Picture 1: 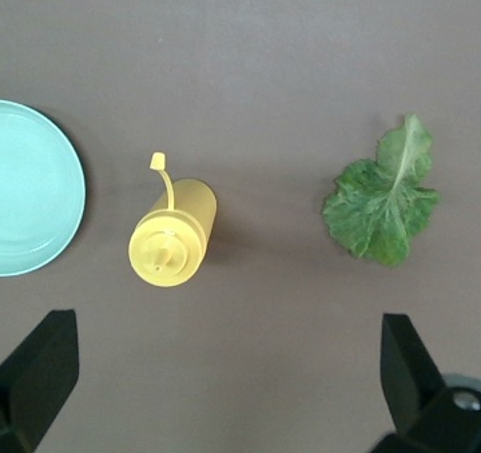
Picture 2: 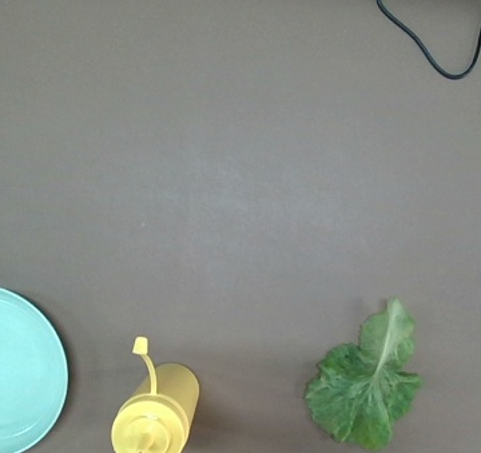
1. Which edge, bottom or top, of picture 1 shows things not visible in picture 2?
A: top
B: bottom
B
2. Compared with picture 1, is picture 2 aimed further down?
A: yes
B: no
B
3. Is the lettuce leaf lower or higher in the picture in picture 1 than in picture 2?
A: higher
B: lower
A
